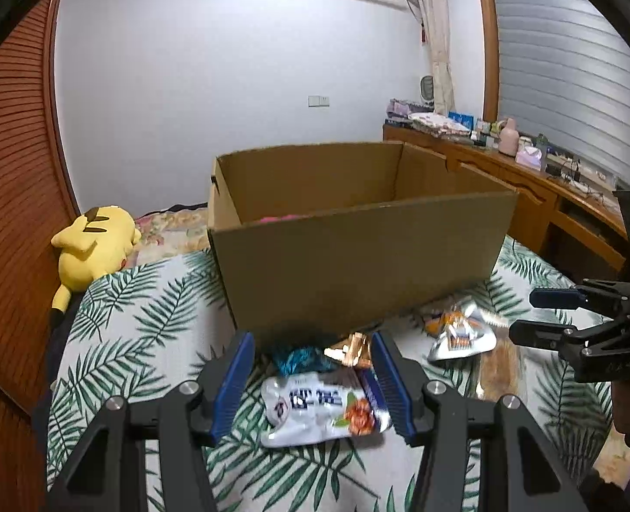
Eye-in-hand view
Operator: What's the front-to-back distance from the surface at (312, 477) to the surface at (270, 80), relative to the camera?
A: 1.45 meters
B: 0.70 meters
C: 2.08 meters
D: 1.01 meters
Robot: A
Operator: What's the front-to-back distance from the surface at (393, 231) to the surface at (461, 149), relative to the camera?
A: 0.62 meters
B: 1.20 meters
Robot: B
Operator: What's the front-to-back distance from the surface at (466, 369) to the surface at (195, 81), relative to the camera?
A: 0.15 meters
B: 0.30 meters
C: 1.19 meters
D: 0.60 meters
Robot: C
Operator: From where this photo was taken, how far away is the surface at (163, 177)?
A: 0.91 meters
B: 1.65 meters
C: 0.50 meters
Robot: B
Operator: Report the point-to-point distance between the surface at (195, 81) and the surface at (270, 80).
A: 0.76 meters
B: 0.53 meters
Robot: B
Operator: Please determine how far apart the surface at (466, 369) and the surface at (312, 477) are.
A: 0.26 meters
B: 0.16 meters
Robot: B
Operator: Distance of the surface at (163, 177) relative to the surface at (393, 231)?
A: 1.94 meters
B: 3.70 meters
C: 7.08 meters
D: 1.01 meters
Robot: A
